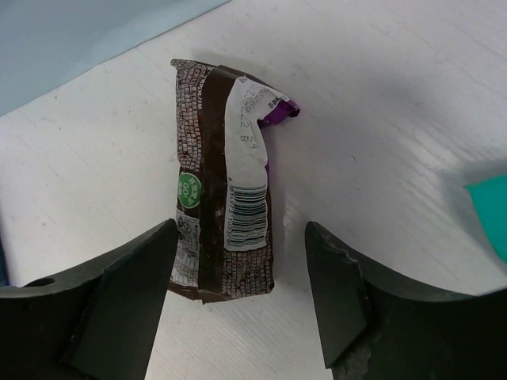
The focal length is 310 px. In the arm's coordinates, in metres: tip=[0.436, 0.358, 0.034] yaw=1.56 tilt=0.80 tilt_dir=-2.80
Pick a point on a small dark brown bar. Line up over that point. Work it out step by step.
Small dark brown bar: pixel (226, 206)
Spot straight below the gripper: (240, 229)
Error right in the picture ≈ -0.001 m
Error up in the picture ≈ 0.014 m
Picture right, in the arm's axes = (cos(yaw), sin(yaw)) = (cos(1.56), sin(1.56)) = (0.011, 1.000)
Picture up, in the arm's axes = (-sin(yaw), cos(yaw)) = (-1.000, 0.011)
Move = error right × picture right + error up × picture up = -0.001 × (0.011, 1.000) + 0.014 × (-1.000, 0.011) = (-0.014, -0.001) m
New position = tip + move = (0.436, 0.358) + (-0.014, -0.001) = (0.422, 0.357) m
Length of the move = √((-0.014)² + (-0.001)²) = 0.014 m
Lined up before the move (within 0.02 m)? 0.014 < 0.02, so yes
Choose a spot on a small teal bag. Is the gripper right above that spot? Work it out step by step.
Small teal bag: pixel (490, 209)
Spot straight below the gripper: (240, 229)
Error right in the picture ≈ 0.096 m
Error up in the picture ≈ 0.019 m
Picture right, in the arm's axes = (cos(yaw), sin(yaw)) = (cos(1.56), sin(1.56)) = (0.011, 1.000)
Picture up, in the arm's axes = (-sin(yaw), cos(yaw)) = (-1.000, 0.011)
Move = error right × picture right + error up × picture up = 0.096 × (0.011, 1.000) + 0.019 × (-1.000, 0.011) = (-0.018, 0.096) m
New position = tip + move = (0.436, 0.358) + (-0.018, 0.096) = (0.418, 0.454) m
Length of the move = √((-0.018)² + 0.096²) = 0.098 m
Lined up (within 0.02 m)? 0.098 ≥ 0.02, so no
